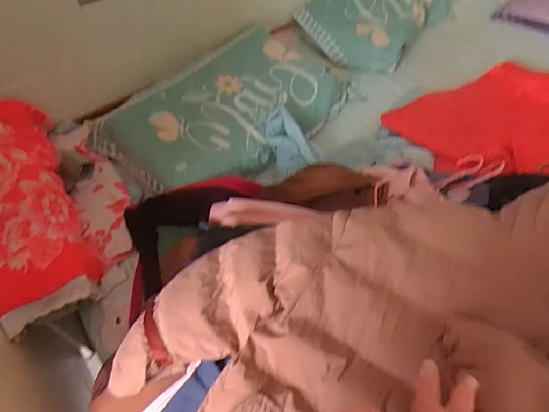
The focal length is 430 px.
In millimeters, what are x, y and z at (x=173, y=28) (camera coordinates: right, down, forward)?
(-290, -512, 1245)

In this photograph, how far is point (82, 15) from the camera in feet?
3.633

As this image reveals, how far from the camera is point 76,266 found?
3.013ft

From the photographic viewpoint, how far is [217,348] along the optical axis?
0.651m

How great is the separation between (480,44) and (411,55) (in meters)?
0.216

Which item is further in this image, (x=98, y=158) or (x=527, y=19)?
(x=527, y=19)

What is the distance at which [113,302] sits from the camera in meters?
0.967

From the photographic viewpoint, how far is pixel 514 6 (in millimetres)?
1452

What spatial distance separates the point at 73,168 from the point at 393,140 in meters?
0.828

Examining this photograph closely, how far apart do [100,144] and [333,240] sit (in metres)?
0.768

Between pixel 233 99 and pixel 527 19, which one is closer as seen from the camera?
pixel 233 99

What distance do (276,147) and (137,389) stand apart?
67.4cm

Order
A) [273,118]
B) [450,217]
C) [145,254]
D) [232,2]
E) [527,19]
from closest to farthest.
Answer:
[450,217]
[145,254]
[273,118]
[232,2]
[527,19]

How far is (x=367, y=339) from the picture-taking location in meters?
0.571

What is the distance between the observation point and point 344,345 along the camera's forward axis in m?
0.567

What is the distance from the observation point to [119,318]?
95.2 cm

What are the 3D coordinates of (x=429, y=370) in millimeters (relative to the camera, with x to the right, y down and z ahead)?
(159, 169, 443)

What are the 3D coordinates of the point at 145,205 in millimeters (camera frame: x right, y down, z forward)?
(-310, -2, 1040)

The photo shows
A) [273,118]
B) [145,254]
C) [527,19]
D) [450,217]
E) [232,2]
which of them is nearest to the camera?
[450,217]

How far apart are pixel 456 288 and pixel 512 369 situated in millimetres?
137

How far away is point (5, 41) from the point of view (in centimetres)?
109.3

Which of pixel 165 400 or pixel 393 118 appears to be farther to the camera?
pixel 393 118

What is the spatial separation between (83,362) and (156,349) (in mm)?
730
